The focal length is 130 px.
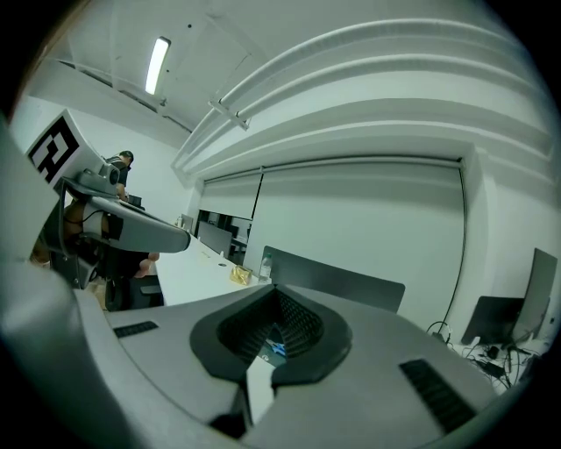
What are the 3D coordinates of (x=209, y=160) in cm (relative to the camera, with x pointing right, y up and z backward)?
(-117.2, 105.3, -195.5)

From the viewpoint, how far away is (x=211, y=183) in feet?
7.772

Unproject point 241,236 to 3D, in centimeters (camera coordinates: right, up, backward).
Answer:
(-74.4, -26.8, -251.3)

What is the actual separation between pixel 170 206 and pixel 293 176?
9.731 feet

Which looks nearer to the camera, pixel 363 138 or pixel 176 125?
pixel 363 138

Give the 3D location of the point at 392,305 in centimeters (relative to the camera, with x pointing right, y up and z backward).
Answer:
(49.6, -36.6, -41.9)

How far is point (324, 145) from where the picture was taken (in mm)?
885

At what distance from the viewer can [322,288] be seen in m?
0.628

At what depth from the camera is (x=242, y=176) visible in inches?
68.99

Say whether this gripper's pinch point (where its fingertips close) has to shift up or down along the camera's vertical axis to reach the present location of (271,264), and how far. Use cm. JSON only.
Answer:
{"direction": "down", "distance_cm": 20.5}

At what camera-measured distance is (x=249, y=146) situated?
143.2 cm

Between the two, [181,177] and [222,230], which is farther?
[181,177]

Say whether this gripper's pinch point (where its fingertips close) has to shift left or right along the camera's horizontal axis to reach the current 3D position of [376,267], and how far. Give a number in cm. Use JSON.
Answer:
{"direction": "right", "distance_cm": 61.3}

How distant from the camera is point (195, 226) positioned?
2497 mm

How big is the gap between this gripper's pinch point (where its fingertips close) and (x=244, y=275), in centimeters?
77.6

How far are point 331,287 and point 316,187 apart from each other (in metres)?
0.774

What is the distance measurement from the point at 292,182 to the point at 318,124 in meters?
0.557

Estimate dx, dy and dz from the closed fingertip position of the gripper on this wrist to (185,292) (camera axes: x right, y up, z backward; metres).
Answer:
(-0.430, -0.271, -0.389)

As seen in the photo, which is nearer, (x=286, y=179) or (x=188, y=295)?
(x=188, y=295)

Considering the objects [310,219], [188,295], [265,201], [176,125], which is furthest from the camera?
[176,125]

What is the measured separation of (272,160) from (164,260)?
129.2cm

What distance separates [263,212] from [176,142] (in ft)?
10.932

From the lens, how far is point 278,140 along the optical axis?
3.830ft

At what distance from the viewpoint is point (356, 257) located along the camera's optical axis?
0.785 m

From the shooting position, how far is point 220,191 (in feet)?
6.796

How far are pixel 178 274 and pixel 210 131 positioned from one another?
2669 millimetres

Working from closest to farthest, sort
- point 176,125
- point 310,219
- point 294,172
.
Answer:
point 310,219 → point 294,172 → point 176,125
